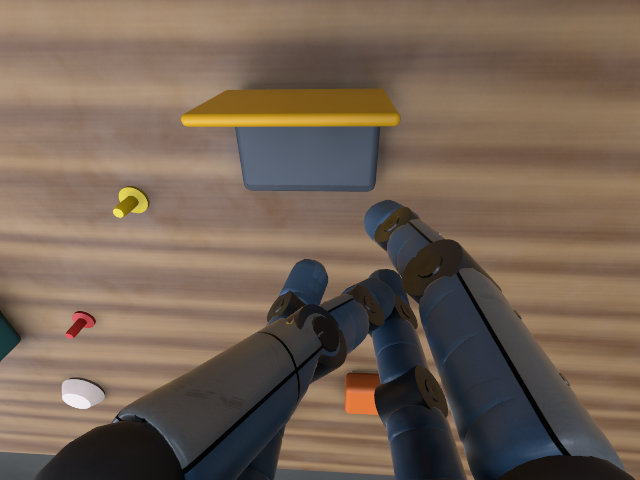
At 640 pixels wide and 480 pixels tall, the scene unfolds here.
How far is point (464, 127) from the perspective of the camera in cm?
22.8

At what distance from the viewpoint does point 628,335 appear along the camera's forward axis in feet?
1.08

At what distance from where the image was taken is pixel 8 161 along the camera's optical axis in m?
0.26

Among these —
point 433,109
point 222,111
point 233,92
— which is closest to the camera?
point 222,111

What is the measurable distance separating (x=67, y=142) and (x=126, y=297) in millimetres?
164

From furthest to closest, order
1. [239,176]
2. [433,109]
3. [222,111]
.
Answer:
[239,176], [433,109], [222,111]

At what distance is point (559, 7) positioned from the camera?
18.9 cm

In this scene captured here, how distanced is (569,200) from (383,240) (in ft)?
0.75

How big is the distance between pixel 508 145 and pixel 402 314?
0.573 ft

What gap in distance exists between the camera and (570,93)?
21.3cm

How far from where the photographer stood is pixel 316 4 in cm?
19.5

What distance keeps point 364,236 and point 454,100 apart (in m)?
0.12

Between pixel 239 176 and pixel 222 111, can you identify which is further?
pixel 239 176

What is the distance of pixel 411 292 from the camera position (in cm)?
7.9

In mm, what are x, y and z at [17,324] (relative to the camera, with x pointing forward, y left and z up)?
(378, 352, -98)

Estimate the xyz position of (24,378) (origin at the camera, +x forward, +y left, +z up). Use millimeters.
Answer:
(441, 401, -188)

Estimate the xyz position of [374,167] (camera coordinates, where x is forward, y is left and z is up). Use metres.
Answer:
(0.231, -0.039, 0.052)

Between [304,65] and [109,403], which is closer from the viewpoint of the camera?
[304,65]

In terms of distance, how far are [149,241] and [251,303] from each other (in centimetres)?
11.4

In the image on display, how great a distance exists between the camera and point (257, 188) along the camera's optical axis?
0.801ft

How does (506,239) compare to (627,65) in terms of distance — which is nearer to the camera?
(627,65)

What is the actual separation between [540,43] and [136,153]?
0.946ft

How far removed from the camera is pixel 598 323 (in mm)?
323
